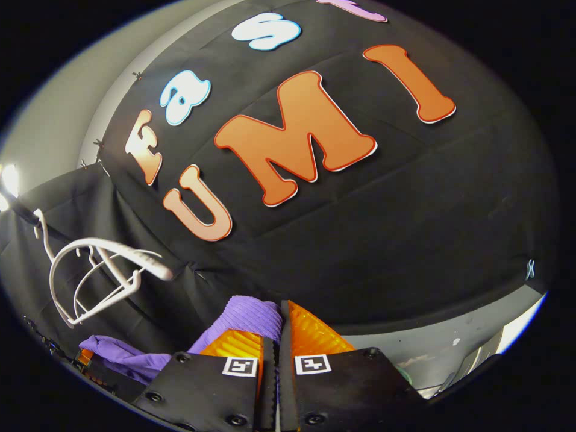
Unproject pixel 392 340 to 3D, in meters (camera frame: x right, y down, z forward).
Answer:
(0.727, 0.926, 0.884)

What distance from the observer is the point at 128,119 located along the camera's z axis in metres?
0.582

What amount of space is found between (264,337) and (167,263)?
3.253ft

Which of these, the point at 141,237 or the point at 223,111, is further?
the point at 141,237

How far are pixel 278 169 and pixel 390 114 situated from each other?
1.194ft

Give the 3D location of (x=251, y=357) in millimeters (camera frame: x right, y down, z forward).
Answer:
(-15, 75, 66)

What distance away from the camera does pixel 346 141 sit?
0.452 metres

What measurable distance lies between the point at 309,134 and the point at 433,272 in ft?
2.438

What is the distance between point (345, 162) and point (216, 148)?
0.391m

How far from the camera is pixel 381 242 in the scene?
22.95 inches

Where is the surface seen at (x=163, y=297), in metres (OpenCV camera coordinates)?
(-0.640, 0.485, 0.767)

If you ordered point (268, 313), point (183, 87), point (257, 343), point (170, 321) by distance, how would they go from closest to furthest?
point (257, 343) < point (268, 313) < point (183, 87) < point (170, 321)

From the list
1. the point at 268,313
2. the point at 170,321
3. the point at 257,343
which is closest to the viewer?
the point at 257,343

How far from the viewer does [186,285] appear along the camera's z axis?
2.788ft

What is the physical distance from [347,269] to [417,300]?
0.482 metres

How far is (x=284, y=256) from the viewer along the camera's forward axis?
0.715 meters

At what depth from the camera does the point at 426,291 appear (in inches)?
25.86

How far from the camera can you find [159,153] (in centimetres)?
61.5

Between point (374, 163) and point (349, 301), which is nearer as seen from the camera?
point (374, 163)

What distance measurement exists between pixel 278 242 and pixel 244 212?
0.554 feet

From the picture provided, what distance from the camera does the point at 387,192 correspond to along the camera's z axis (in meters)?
0.494

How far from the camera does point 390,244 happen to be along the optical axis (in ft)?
1.896
